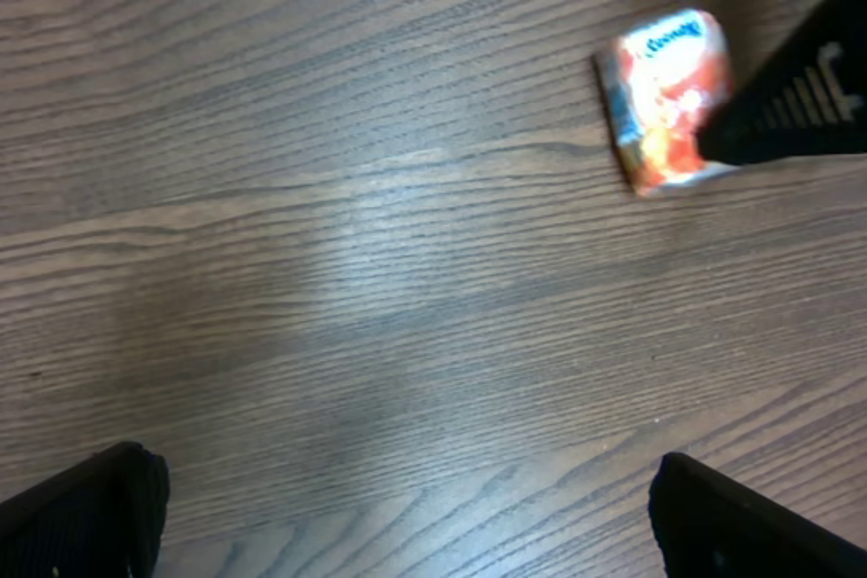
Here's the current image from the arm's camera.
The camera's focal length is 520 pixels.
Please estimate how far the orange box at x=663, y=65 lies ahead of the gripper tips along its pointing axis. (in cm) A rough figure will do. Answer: 20 cm.
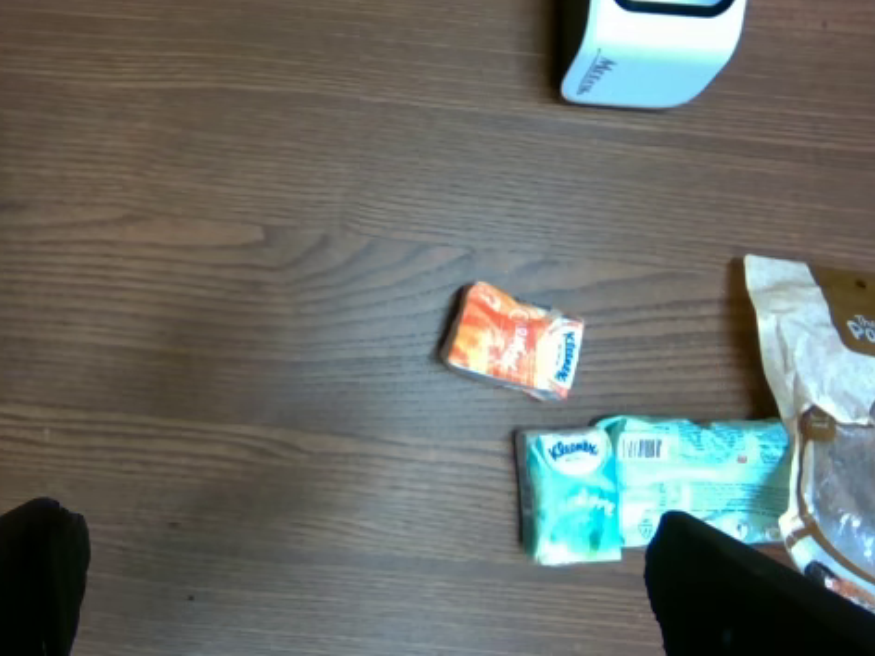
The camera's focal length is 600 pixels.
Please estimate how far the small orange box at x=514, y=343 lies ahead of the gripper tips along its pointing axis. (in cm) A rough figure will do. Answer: 24 cm.
